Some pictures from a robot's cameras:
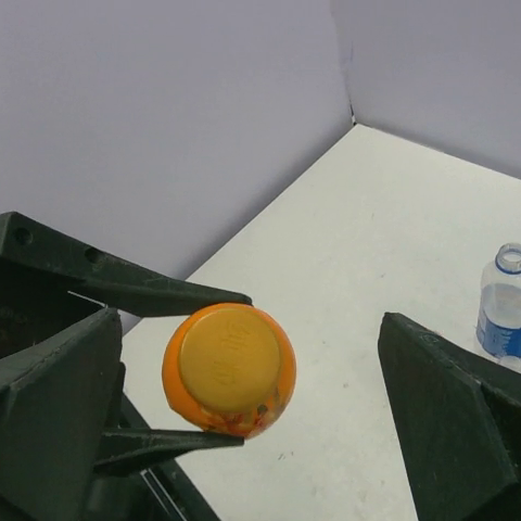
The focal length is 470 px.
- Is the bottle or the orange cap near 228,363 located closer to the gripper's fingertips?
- the orange cap
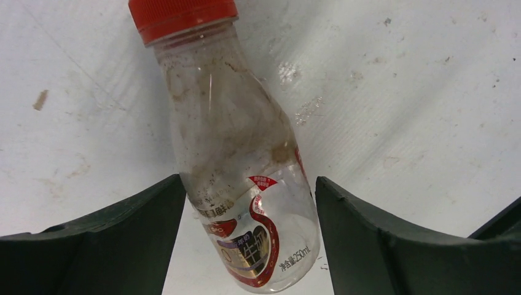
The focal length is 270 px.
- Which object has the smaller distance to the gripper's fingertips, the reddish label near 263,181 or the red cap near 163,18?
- the reddish label
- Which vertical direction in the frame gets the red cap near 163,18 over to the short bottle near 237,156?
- down
